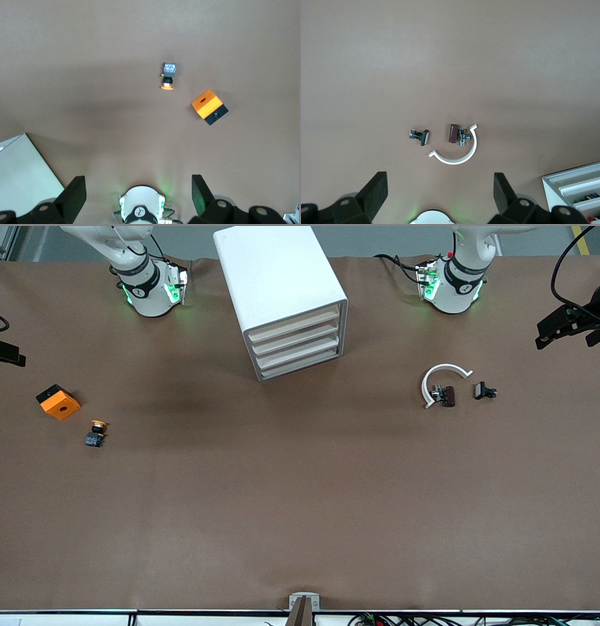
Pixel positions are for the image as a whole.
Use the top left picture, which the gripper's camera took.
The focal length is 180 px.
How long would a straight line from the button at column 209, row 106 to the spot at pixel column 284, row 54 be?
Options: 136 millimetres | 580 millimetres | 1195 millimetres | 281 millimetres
281 millimetres
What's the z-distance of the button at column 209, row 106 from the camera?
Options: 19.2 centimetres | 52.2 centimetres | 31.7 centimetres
52.2 centimetres
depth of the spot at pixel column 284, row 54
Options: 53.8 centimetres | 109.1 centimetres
53.8 centimetres
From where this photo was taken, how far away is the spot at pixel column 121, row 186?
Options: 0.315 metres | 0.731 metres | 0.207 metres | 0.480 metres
0.731 metres
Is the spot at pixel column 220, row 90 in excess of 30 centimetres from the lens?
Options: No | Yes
Yes
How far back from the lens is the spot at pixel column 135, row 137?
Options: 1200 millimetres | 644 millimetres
644 millimetres
